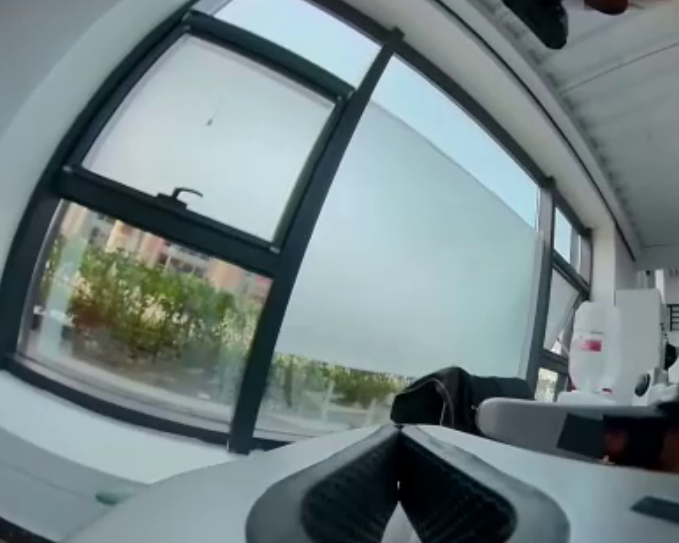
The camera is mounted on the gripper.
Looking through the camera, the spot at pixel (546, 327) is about 148.7 centimetres away.
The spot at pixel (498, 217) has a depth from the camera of 154.3 centimetres.
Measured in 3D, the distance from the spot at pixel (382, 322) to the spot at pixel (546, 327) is 132.6 centimetres.
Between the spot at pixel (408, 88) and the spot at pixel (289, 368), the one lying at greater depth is the spot at pixel (408, 88).
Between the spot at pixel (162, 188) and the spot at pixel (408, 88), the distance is 138.3 centimetres.
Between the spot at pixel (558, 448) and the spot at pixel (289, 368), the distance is 95.8 centimetres.
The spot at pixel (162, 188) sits 87.2 centimetres from the camera.
